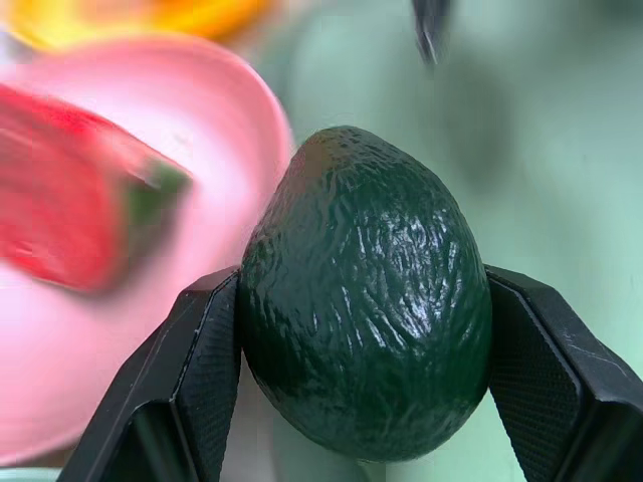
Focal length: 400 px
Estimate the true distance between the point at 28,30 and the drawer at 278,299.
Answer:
I can't find the drawer in this picture.
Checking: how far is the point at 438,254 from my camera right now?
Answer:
approx. 75 mm
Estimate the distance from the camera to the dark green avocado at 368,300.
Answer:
approx. 70 mm
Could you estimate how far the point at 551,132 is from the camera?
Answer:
approx. 164 mm
